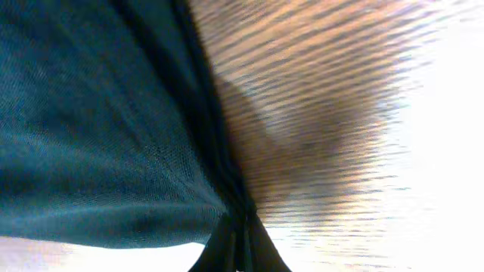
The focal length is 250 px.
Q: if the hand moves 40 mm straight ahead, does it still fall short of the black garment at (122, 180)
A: No
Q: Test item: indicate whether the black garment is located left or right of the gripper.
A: Left
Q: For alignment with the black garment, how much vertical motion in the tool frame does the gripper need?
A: Up 4 mm
